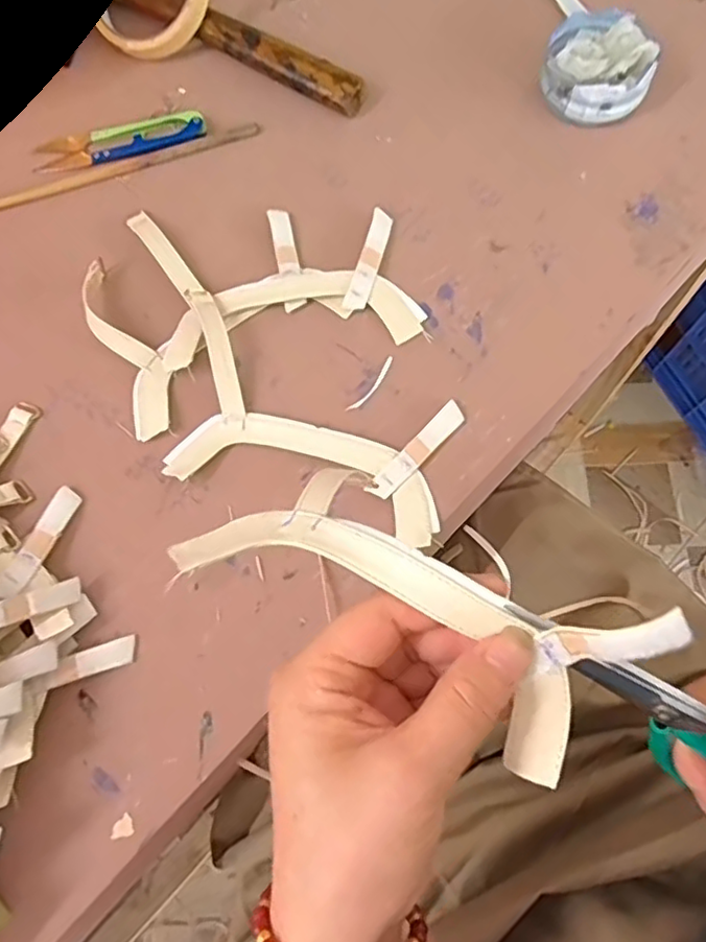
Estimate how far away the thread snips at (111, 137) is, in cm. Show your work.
Edges: (39, 166), (207, 126)
True span ≈ 11.7 cm
Span in the image = √((207 − 39)² + (166 − 126)²) = 173 px
Focal length ≈ 650 px
Depth = focal length × true span ÷ span in the image = 650 × 11.7 ÷ 173 = 44.0 cm
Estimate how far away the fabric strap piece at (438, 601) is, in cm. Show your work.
Edges: (211, 530), (702, 734)
True span ≈ 18.3 cm
Span in the image = √((702 − 211)² + (734 − 530)²) = 532 px
Depth = focal length × true span ÷ span in the image = 650 × 18.3 ÷ 532 = 22.4 cm
